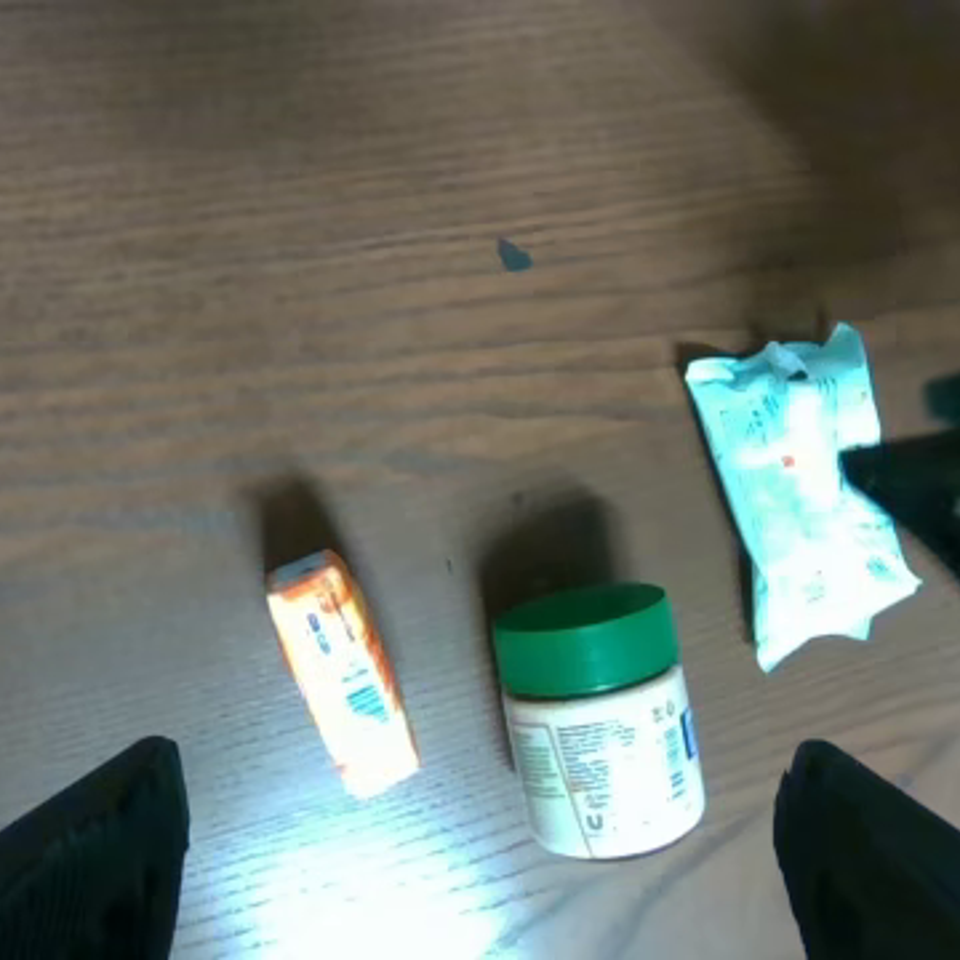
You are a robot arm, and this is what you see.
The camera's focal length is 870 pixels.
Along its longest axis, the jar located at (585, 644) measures 9.3 cm.
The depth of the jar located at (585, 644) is 29.0 cm.
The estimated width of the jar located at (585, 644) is 6.3 cm.
